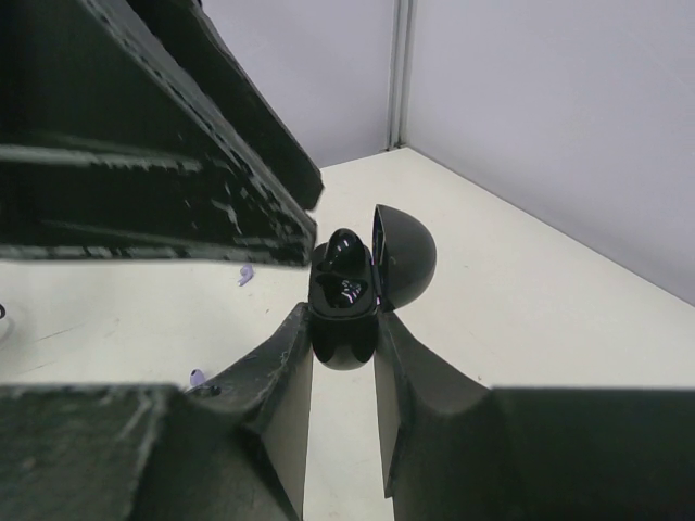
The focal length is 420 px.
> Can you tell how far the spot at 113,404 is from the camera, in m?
0.033 m
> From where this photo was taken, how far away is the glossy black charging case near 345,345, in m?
0.127 m
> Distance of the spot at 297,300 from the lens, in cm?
49.1 cm
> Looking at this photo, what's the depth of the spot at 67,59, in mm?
89 mm
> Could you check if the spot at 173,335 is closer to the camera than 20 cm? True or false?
False
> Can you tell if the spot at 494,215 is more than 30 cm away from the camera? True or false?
True
